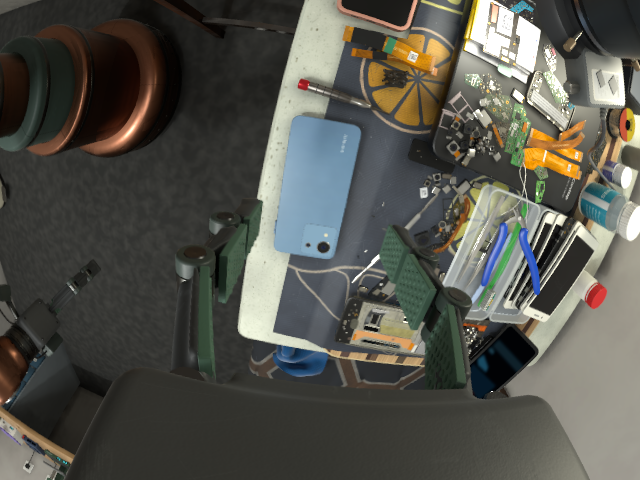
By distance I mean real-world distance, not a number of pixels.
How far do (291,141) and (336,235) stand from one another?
0.402ft

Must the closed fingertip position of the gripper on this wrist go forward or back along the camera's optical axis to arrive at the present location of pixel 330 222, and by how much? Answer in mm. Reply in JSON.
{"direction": "forward", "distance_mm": 177}

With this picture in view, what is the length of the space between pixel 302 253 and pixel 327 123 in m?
0.158

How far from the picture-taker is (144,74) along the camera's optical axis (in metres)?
0.713

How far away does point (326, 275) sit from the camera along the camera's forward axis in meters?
0.388

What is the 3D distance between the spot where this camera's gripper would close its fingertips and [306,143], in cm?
17.3

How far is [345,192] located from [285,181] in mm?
69

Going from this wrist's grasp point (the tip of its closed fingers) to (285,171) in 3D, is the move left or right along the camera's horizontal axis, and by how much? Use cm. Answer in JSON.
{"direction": "left", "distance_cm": 4.1}

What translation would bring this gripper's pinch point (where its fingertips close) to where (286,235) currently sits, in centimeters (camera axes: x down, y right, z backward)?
(-0.6, -4.3, -18.3)

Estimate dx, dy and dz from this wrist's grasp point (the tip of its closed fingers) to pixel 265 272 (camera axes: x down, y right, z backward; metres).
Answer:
(0.042, -0.075, -0.218)

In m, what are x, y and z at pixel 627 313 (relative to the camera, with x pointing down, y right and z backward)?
(0.136, 0.568, -0.320)

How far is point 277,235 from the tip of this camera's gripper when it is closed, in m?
0.191

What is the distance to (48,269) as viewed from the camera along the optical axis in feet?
4.091

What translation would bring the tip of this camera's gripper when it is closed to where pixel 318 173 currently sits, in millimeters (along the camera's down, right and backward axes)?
(-75, -4, -151)

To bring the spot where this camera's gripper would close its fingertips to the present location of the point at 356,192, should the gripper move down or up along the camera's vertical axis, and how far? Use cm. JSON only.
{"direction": "up", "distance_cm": 5.6}

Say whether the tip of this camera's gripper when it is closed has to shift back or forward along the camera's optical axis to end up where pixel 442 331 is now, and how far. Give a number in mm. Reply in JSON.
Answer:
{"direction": "back", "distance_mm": 67}

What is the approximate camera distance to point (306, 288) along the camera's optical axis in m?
0.397

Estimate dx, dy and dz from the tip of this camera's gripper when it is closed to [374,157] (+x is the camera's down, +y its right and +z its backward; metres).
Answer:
(-0.093, 0.058, -0.148)

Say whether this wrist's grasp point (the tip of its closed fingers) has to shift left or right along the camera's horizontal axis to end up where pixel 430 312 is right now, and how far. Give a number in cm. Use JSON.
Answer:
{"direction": "right", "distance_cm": 4.7}

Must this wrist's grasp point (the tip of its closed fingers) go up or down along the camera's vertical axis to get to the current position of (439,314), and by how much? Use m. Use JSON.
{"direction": "down", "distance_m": 0.031}
